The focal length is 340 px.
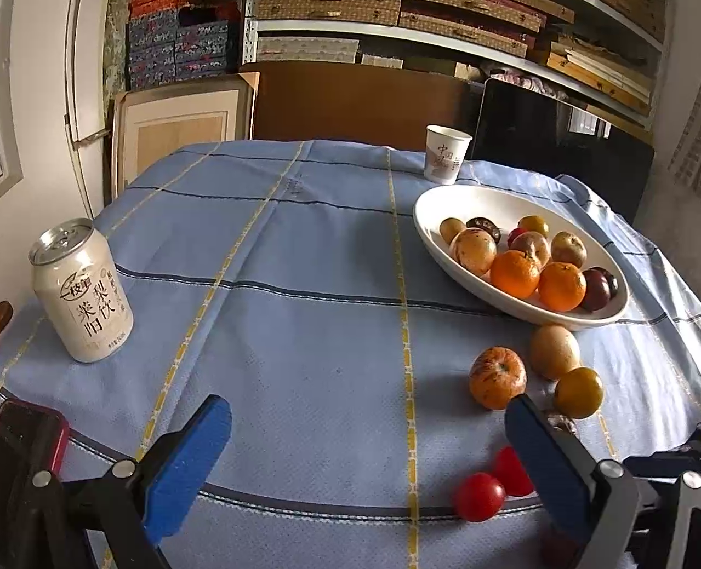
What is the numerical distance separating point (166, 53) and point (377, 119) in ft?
3.292

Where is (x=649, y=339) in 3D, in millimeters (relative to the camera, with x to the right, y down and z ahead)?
(340, 57, 268)

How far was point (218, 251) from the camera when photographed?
1.020ft

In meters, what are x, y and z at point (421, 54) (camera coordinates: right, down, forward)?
(0.282, -0.972, 1.154)

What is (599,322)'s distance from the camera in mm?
226

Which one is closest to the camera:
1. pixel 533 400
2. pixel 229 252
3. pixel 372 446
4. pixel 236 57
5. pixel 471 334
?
pixel 372 446

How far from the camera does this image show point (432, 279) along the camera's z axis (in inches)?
12.06

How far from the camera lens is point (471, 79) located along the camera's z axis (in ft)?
3.877

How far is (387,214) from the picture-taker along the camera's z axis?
40.1 centimetres

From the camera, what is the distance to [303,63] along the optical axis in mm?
1099

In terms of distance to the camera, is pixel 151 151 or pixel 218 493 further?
pixel 151 151

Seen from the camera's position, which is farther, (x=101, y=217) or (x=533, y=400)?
(x=101, y=217)

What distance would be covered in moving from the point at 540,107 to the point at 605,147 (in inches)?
15.50

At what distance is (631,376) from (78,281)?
44.7cm

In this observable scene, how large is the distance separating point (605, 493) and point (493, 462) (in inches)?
5.34

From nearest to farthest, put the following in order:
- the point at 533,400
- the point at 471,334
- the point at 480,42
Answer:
the point at 533,400, the point at 471,334, the point at 480,42

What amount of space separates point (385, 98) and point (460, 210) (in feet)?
3.287

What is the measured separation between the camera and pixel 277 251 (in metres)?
0.320

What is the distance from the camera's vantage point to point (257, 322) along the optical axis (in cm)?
24.6

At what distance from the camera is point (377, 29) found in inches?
40.05

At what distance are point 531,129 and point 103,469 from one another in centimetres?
149.3

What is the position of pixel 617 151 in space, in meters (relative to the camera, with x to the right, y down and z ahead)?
(1.206, -0.638, 1.099)

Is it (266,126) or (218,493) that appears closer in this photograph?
(218,493)
